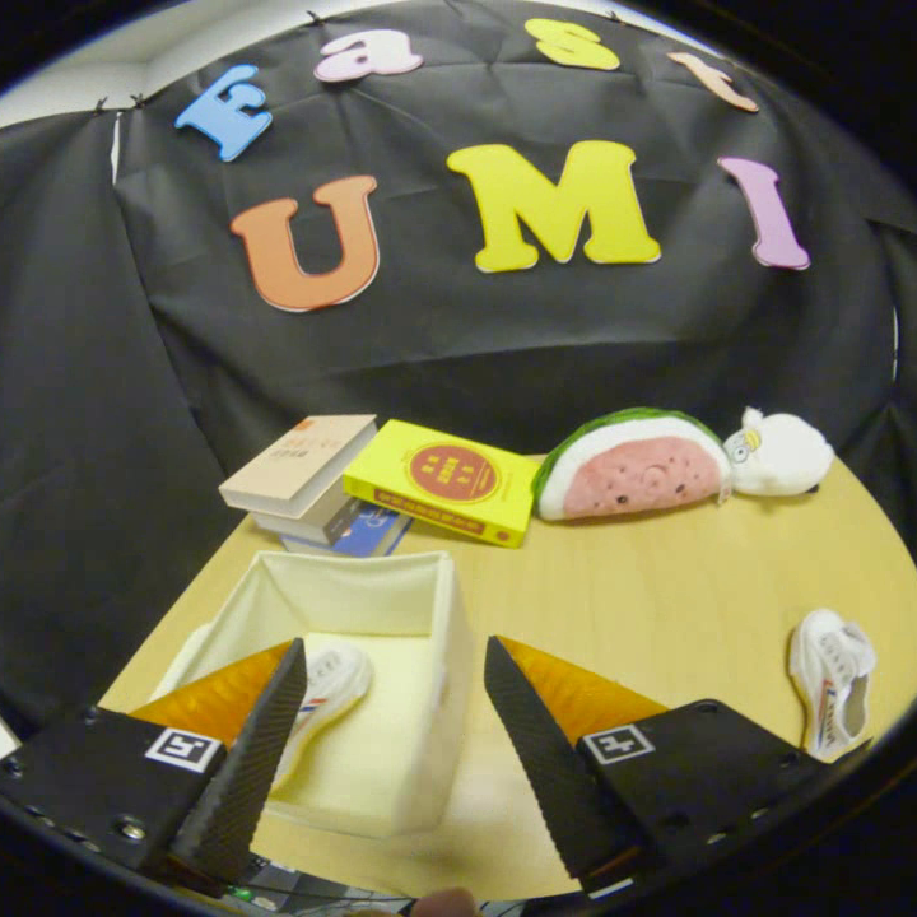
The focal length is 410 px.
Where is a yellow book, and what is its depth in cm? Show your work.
Position in the image: (446, 482)
Edges: (360, 451), (531, 507)
Size in the image = sqrt((531 - 360)**2 + (507 - 451)**2) = 180 px
True size ~ 26.5 cm
Distance from the camera = focal length * true size / size in the image = 410 * 26.5 / 180 = 60.4 cm
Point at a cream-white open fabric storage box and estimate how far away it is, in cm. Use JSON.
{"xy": [391, 597], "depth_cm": 36.3}
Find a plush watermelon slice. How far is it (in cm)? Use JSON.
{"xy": [632, 465], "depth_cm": 47.9}
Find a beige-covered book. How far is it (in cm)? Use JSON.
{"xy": [299, 460], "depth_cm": 65.0}
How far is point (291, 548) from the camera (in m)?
0.60
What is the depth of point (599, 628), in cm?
37.0
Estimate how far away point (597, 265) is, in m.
0.59
